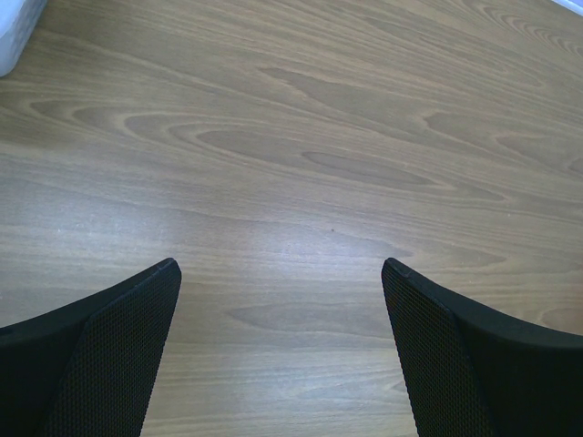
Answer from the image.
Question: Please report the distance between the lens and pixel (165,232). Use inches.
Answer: 11.1 in.

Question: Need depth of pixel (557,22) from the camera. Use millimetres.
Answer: 499 mm.

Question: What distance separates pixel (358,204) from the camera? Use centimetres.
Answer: 34.8 cm.

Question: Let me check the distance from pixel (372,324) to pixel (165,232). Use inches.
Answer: 8.1 in.

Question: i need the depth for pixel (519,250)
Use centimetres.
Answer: 41.9 cm.

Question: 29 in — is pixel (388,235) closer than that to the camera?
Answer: Yes.

